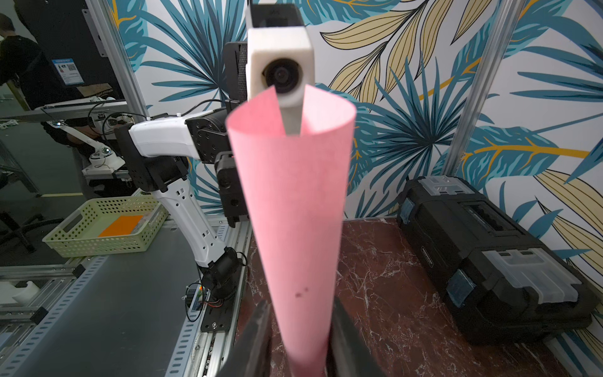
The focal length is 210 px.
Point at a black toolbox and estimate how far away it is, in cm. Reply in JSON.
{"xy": [513, 295], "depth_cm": 38.9}
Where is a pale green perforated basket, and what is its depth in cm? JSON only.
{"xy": [74, 238], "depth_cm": 73.8}
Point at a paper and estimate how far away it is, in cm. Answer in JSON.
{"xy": [294, 170], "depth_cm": 4.0}
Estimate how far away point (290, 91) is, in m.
0.117
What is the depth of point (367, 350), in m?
0.063
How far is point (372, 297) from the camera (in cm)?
57.6
